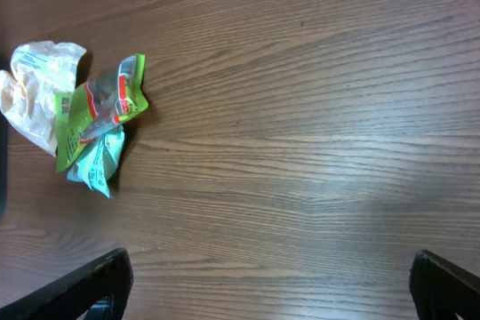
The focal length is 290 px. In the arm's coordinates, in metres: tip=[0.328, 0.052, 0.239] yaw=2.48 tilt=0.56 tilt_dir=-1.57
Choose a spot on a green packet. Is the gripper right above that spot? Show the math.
Green packet: at (107, 100)
Going straight down, the gripper lands at: (348, 190)
Error right in the image: about -0.338 m
Error up in the image: about 0.120 m
Image right, in the arm's axes = (cos(yaw), sin(yaw)) = (cos(2.48), sin(2.48)) = (-0.789, 0.614)
Image up, in the arm's axes = (-sin(yaw), cos(yaw)) = (-0.614, -0.789)
Move = error right * image right + error up * image up = -0.338 * (-0.789, 0.614) + 0.120 * (-0.614, -0.789) = (0.193, -0.302) m
Target = tip + move = (0.328, 0.052) + (0.193, -0.302) = (0.521, -0.250) m
Length of the move = sqrt(0.193^2 + (-0.302)^2) = 0.358 m
Lined up (within 0.02 m)? 0.358 >= 0.02, so no
